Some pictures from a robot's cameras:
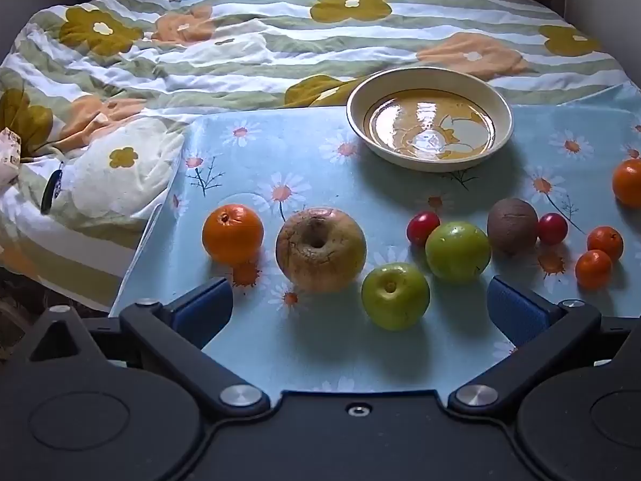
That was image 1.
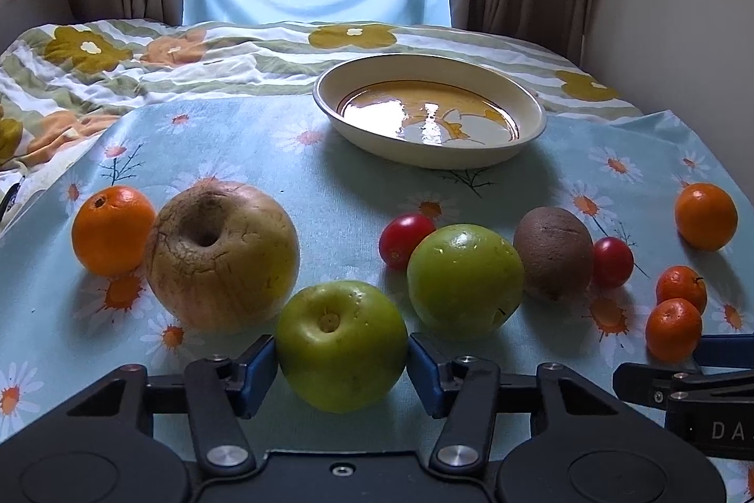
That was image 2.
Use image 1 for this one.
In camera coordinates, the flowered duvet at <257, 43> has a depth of 1.07 meters.
